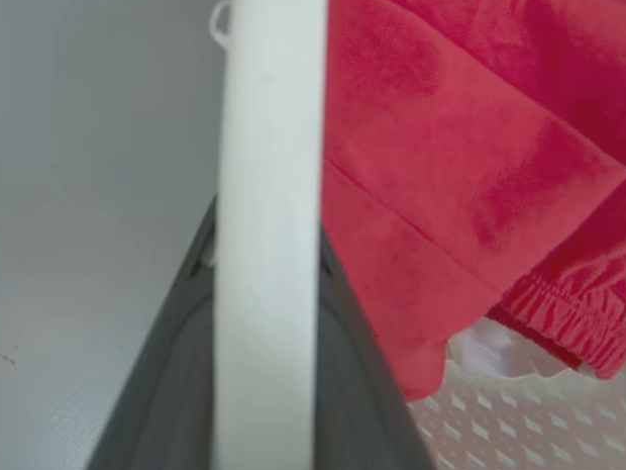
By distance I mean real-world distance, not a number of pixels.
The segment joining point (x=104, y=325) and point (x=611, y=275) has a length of 0.19 m.
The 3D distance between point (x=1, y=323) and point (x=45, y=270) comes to 0.03 m.
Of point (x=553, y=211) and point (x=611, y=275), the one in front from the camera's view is point (x=553, y=211).
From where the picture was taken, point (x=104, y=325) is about 0.21 m away.
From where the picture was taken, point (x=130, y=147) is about 0.19 m away.
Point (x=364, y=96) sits 0.12 m from the camera.
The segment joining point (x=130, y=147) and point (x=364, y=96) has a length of 0.12 m.
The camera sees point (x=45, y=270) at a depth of 0.20 m.
